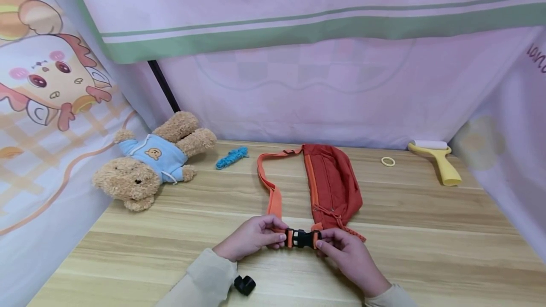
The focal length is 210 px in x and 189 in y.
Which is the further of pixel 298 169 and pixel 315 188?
pixel 298 169

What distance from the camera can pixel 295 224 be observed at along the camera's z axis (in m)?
0.495

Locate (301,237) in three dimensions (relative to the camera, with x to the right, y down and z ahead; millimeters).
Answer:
(51, 194, 423)

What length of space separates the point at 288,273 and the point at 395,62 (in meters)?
0.624

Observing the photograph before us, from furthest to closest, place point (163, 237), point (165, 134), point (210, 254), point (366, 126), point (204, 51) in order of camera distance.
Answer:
1. point (366, 126)
2. point (165, 134)
3. point (204, 51)
4. point (163, 237)
5. point (210, 254)

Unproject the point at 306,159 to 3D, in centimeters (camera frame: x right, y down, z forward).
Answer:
(9.1, 2.1, 64.7)

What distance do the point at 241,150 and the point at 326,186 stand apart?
29.2cm

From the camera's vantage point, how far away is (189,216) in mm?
504

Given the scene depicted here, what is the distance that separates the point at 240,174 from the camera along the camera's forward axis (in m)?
0.618

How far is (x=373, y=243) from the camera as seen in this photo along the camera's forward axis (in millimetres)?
460

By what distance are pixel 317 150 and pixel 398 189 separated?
0.261 meters

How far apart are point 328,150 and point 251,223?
0.361 metres

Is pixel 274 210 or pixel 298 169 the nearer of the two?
pixel 274 210

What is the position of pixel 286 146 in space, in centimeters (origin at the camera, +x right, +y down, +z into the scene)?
(3.2, -2.5, 71.1)

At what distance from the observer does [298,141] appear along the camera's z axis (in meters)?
0.764

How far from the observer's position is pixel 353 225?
497 mm

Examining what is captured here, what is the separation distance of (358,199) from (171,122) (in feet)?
1.825

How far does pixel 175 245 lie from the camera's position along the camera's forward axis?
0.456 m

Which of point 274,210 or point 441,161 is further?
point 441,161

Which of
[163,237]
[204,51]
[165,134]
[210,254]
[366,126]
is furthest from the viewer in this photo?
[366,126]

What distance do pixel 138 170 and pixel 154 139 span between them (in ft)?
0.386

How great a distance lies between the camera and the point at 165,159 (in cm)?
55.9

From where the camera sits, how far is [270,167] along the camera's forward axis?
0.648m
